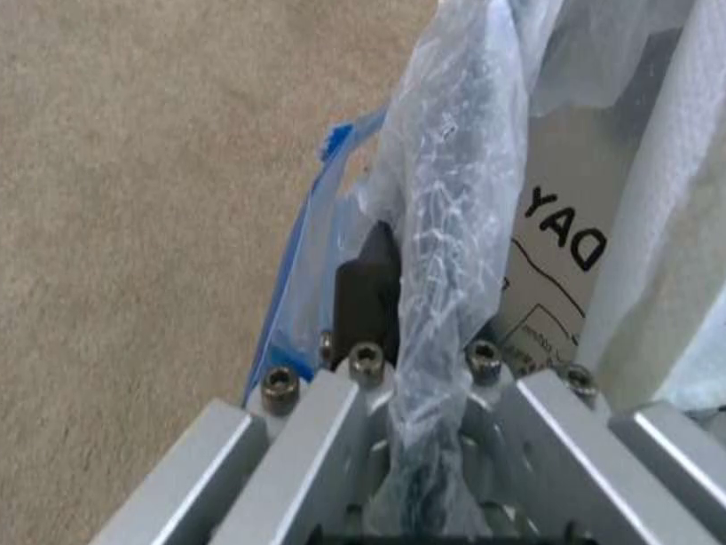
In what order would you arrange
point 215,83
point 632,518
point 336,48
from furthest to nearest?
point 336,48, point 215,83, point 632,518

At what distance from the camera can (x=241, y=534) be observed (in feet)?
0.207

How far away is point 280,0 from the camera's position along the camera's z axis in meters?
0.501

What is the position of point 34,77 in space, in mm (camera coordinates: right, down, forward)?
(-318, -141, 406)

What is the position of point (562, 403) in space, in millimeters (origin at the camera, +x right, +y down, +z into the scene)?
(38, 19, 84)

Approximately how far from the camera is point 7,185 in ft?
1.210

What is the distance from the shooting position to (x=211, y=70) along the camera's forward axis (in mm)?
451

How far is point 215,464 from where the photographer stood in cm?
7.5

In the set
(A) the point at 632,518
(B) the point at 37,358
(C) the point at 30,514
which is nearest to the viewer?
(A) the point at 632,518

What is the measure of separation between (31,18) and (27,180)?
148 mm

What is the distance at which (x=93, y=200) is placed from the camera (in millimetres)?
382

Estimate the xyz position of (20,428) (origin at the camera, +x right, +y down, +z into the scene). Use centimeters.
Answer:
(-25.4, 8.7, 31.7)

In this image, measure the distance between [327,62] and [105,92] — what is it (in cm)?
23.0

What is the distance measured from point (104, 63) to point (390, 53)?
12.20 inches

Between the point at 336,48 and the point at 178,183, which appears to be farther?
the point at 336,48

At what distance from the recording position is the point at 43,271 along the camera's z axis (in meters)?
0.354

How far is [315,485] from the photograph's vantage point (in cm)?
7.3

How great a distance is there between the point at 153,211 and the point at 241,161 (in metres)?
0.089

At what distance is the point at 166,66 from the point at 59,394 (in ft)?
0.851

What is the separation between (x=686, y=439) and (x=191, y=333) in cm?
35.2

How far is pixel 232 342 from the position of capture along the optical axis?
1.212 ft
